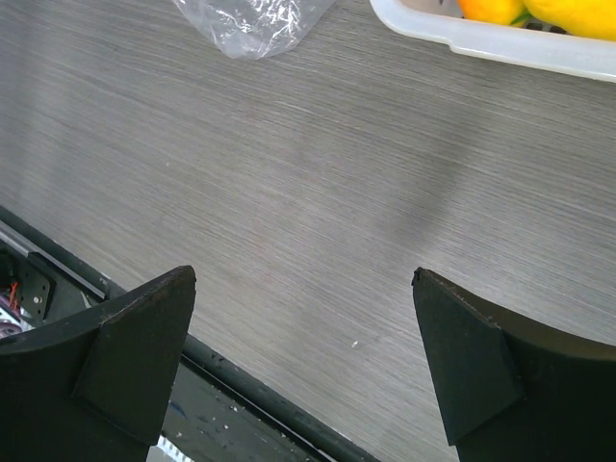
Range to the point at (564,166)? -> I'd say 11.1 inches.
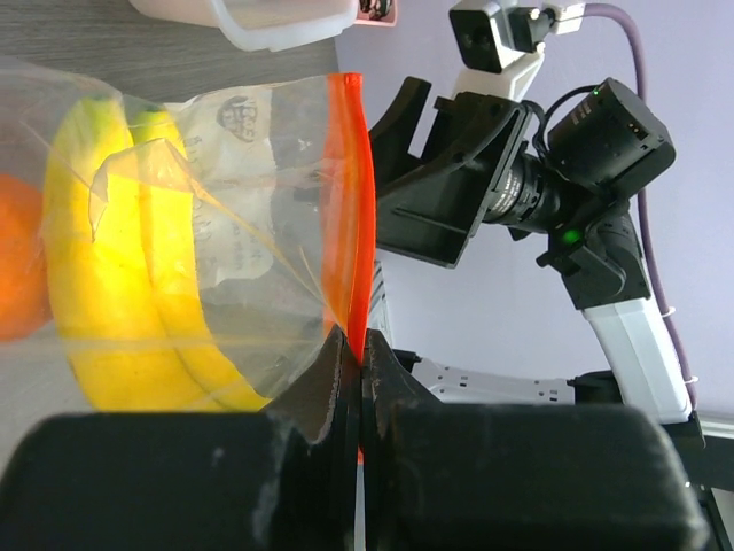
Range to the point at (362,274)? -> I'd say 3.8 inches.
